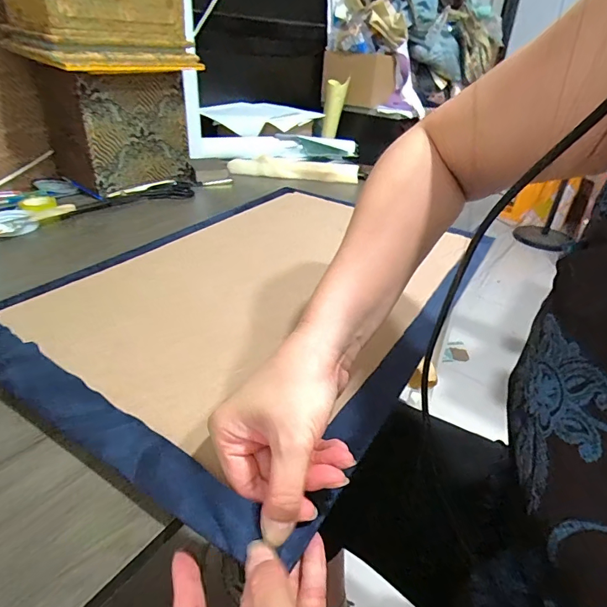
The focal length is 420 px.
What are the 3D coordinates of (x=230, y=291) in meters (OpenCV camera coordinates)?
(-0.085, -0.014, 0.488)

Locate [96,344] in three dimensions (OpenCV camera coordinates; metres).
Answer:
(-0.193, 0.038, 0.393)

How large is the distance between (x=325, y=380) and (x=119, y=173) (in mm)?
678

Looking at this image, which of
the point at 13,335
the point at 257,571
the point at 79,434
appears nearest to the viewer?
the point at 257,571

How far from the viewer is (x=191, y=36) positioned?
3.189ft

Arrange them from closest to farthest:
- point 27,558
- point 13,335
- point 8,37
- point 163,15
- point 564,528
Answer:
point 564,528, point 27,558, point 13,335, point 8,37, point 163,15

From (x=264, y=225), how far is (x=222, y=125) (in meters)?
0.513

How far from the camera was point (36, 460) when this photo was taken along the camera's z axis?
0.303m

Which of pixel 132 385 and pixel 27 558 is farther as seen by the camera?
pixel 132 385

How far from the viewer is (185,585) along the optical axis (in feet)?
0.785

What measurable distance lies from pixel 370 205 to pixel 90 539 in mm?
293

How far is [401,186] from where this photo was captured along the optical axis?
33.1cm

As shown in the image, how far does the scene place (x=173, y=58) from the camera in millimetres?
753

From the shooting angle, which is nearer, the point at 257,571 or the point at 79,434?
the point at 257,571

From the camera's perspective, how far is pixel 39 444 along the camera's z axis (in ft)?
1.027

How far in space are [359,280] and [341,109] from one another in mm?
1258

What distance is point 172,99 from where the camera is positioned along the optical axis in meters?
0.795

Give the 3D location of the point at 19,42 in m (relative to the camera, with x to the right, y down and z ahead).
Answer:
(-0.439, -0.403, 0.652)

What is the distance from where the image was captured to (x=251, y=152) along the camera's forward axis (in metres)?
1.069

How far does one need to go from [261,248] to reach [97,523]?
40.4 centimetres

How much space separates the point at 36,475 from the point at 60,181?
2.169ft

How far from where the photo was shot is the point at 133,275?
500mm

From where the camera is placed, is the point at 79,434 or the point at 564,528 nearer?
the point at 564,528
